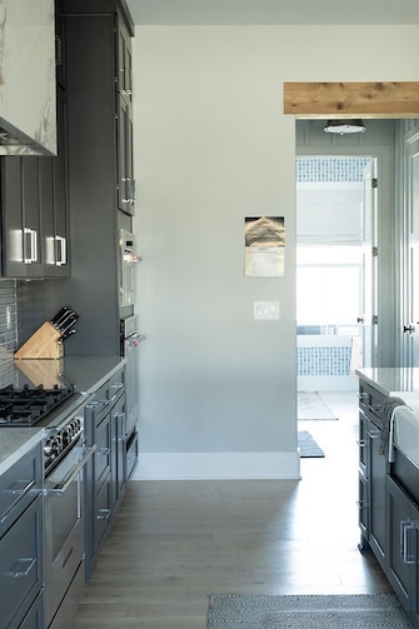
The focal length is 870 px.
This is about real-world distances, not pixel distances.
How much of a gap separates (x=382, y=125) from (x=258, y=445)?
3982 millimetres

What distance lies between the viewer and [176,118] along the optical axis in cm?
564

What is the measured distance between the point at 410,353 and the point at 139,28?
2879 mm

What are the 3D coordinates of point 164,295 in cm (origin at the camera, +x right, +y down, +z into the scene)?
(-29, -12, 571)

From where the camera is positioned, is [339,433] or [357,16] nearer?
[357,16]

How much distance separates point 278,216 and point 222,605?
9.33 ft

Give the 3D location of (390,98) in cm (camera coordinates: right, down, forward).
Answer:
(117, -139, 556)

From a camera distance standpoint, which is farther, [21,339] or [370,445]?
[21,339]

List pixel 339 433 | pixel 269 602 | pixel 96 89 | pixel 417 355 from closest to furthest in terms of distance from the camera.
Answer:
pixel 269 602
pixel 96 89
pixel 417 355
pixel 339 433

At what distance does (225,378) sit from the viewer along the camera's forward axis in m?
5.72

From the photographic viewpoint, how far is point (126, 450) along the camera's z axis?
497cm

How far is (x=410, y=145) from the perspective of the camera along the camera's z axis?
6.31m

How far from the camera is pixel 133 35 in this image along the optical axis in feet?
18.4

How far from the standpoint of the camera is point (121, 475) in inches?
185

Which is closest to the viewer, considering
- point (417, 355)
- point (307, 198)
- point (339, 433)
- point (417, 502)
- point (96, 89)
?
point (417, 502)

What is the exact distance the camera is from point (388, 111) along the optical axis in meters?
5.56

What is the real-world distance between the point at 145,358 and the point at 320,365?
436 centimetres

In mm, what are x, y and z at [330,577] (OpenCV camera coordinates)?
(545, 1179, 3882)

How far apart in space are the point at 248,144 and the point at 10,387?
112 inches

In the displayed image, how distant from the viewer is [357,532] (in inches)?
178

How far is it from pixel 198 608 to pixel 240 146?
10.3ft

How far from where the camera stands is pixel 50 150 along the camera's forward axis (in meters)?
3.30

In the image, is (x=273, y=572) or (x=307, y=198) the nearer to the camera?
(x=273, y=572)
